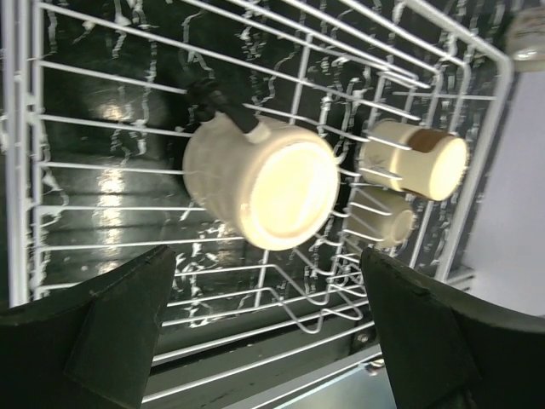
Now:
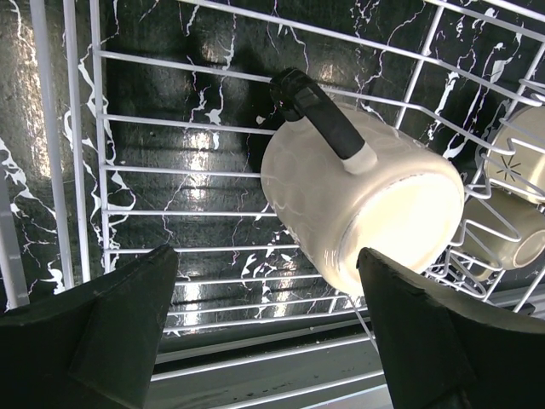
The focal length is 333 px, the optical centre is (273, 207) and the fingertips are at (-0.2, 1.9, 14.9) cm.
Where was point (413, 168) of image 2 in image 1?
[296, 138]
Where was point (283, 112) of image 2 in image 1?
[198, 113]
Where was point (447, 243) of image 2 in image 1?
[330, 208]
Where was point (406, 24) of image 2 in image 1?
[287, 60]
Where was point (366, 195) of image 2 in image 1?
[264, 156]
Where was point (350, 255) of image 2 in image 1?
[260, 210]
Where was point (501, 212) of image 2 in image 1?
[375, 198]
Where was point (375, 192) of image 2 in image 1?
[271, 154]
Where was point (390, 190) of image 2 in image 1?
[281, 153]
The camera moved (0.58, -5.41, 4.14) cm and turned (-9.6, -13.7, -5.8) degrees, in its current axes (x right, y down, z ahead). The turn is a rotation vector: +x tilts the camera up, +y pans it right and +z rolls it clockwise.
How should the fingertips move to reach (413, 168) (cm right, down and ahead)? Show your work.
In image 1: (296, 138)
Lens distortion: small
Without the rotation = (296, 138) rotated by (9.6, 13.7, 5.8) degrees = (393, 79)
Shift in y = 79 - 168 = -89 px
Pixels from centre = 79 - 207 = -128 px
Depth = (focal length * move down - pixels from centre * move ahead) / shift = (333 * (-5.41) - (-128) * 4.14) / (-89) = (-1801.53 - (-529.92)) / (-89) = -1271.61 / (-89) = 14.3 cm
Right of the camera = (x - centre x) * depth / focal length = (413 - 273) * 14.3 / 333 = 6.0 cm
Down from the camera = (y - centre y) * depth / focal length = (168 - 207) * 14.3 / 333 = -1.7 cm
From the fingertips = (right, down, depth) - fingertips = (6.0, -1.7, 14.3) - (-0.2, 1.9, 14.9) = (6.2, -3.6, -0.6) cm
Between the fingers? no
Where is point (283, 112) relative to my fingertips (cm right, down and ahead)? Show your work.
In image 1: (198, 113)
Lens distortion: small
Without the rotation = (198, 113) rotated by (9.6, 13.7, 5.8) degrees = (290, 48)
Shift in y = 48 - 112 = -64 px
Pixels from centre = 48 - 207 = -159 px
Depth = (focal length * move down - pixels from centre * move ahead) / shift = (333 * (-5.41) - (-159) * 4.14) / (-64) = (-1801.53 - (-658.26)) / (-64) = -1143.27 / (-64) = 17.9 cm
Right of the camera = (x - centre x) * depth / focal length = (283 - 273) * 17.9 / 333 = 0.5 cm
Down from the camera = (y - centre y) * depth / focal length = (112 - 207) * 17.9 / 333 = -5.1 cm
From the fingertips = (right, down, depth) - fingertips = (0.5, -5.1, 17.9) - (-0.2, 1.9, 14.9) = (0.7, -7.0, 3.0) cm
Between the fingers? no
